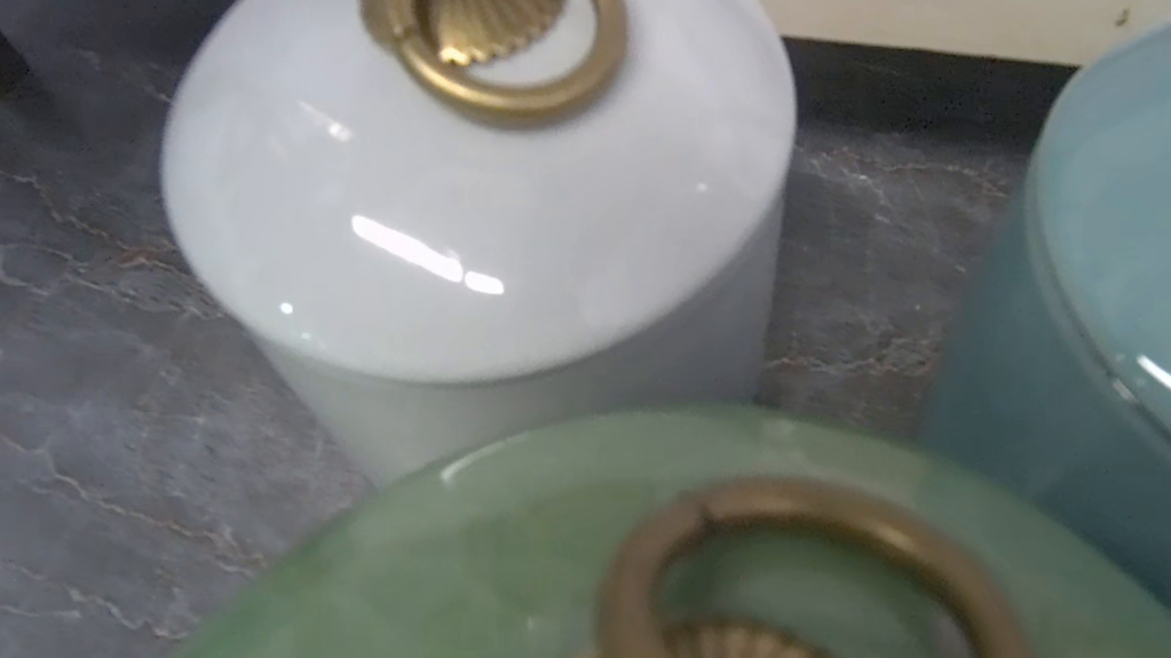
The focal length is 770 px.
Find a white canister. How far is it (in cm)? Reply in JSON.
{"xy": [477, 149], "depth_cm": 7.5}
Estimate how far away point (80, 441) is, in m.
0.160
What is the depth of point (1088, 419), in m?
0.085
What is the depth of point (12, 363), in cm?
16.9
